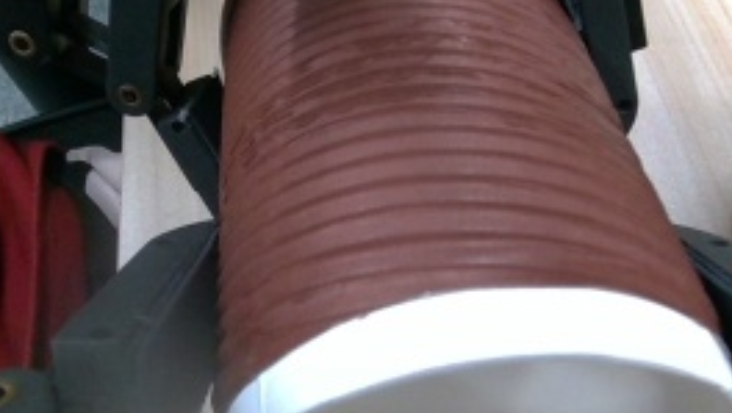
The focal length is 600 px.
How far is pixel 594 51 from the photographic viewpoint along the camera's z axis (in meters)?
0.117

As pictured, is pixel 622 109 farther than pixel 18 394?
Yes

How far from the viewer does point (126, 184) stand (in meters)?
0.222

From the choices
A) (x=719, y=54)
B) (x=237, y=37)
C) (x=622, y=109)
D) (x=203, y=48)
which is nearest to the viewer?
(x=237, y=37)

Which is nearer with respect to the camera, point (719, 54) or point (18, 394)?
point (18, 394)

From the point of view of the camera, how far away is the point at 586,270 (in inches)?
2.16

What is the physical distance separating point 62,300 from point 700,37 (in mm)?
272

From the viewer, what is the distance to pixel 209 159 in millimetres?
131

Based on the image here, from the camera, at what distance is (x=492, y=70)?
71mm

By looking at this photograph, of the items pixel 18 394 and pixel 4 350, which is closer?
pixel 18 394

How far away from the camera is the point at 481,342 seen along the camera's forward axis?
49mm

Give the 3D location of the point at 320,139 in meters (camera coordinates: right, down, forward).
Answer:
(-0.005, -0.008, 0.069)

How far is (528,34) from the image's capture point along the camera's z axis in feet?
0.259

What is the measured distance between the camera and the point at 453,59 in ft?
0.235

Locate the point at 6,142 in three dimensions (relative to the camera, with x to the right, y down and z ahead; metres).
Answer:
(-0.184, -0.033, 0.312)

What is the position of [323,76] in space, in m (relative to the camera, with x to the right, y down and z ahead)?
(-0.005, -0.016, 0.075)

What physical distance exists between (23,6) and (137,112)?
27mm

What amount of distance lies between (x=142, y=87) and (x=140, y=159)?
0.358ft

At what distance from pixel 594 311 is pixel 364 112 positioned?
0.033 metres

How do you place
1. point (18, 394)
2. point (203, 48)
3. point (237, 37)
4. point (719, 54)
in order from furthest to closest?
point (203, 48)
point (719, 54)
point (237, 37)
point (18, 394)

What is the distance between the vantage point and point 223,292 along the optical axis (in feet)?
0.235

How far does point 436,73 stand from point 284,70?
0.071ft
